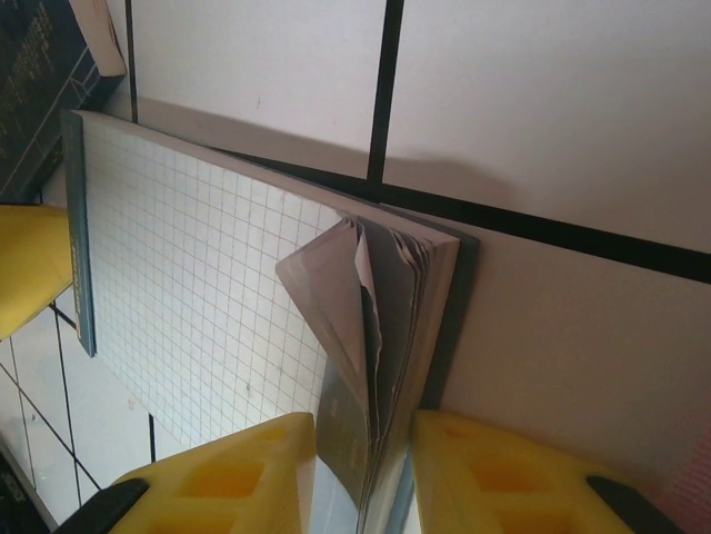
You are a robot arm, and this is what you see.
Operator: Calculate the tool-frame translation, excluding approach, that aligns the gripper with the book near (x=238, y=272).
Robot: left by 1.2 in and up by 1.1 in
